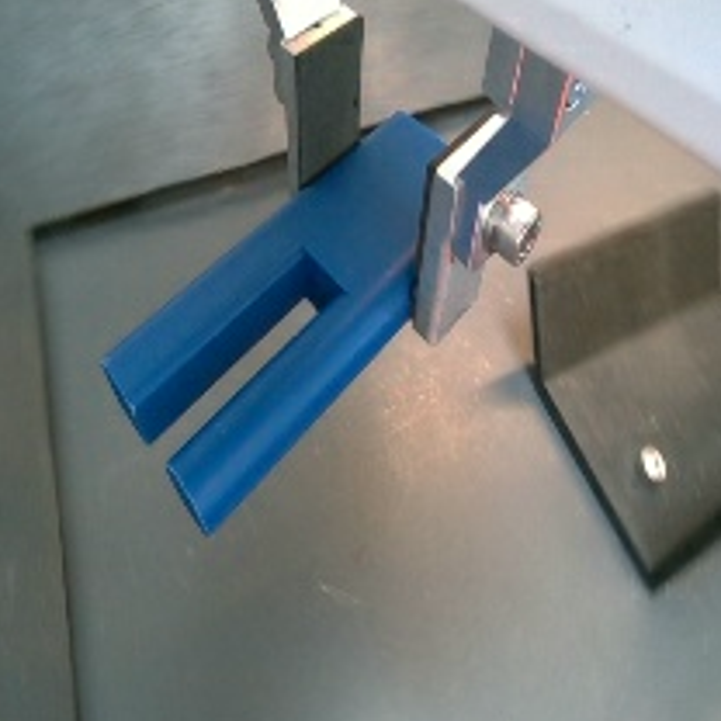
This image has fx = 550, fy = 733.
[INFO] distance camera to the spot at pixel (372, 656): 196 millimeters.
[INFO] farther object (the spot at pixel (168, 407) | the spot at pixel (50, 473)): The spot at pixel (50, 473).
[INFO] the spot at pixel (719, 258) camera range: 280 millimeters.
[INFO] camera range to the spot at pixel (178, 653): 189 millimeters.
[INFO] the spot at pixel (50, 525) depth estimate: 194 millimeters.
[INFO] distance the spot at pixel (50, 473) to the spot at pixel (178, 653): 73 millimeters.
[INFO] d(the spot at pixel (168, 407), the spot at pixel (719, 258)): 281 millimeters.
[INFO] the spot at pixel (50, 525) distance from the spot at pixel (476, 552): 162 millimeters.
